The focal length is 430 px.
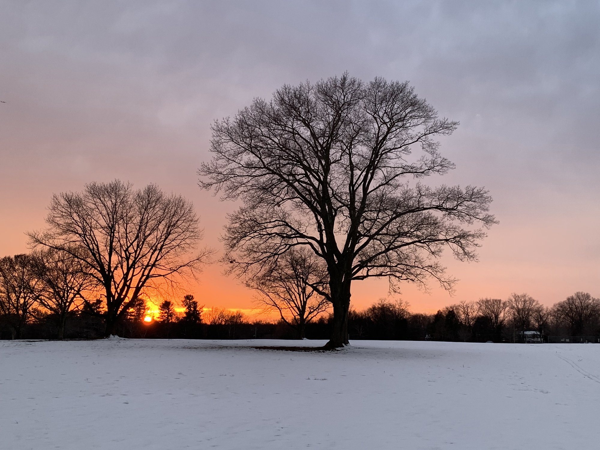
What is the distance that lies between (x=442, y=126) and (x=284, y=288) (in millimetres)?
29417

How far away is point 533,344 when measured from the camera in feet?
127

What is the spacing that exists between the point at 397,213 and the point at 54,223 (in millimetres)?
24386

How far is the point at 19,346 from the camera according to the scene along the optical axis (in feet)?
77.8

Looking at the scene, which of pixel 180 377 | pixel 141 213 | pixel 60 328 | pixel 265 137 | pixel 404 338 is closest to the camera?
pixel 180 377

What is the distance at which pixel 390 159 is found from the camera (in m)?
26.5

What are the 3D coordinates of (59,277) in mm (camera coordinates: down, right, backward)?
(5009, -22979, -41406)

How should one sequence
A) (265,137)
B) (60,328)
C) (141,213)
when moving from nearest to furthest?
(265,137)
(141,213)
(60,328)

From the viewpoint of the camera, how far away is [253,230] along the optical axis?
24109 mm

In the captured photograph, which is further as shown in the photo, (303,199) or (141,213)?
(141,213)

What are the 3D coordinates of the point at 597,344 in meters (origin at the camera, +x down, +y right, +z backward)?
(10.35, 25.72, -37.38)

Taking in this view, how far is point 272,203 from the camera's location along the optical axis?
24.6m

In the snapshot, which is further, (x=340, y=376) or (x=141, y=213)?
(x=141, y=213)

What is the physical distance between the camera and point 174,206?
34.3 m

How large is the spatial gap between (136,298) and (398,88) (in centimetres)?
2388

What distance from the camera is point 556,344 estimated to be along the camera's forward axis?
37531mm

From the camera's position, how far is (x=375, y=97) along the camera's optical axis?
25297 mm

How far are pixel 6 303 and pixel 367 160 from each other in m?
47.9

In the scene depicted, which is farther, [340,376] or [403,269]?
[403,269]

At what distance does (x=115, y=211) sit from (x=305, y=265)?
19129mm

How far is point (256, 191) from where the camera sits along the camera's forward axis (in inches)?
966

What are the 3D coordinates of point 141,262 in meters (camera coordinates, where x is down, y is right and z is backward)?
(2.86, -12.13, -33.09)

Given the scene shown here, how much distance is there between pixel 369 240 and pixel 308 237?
3.45 m
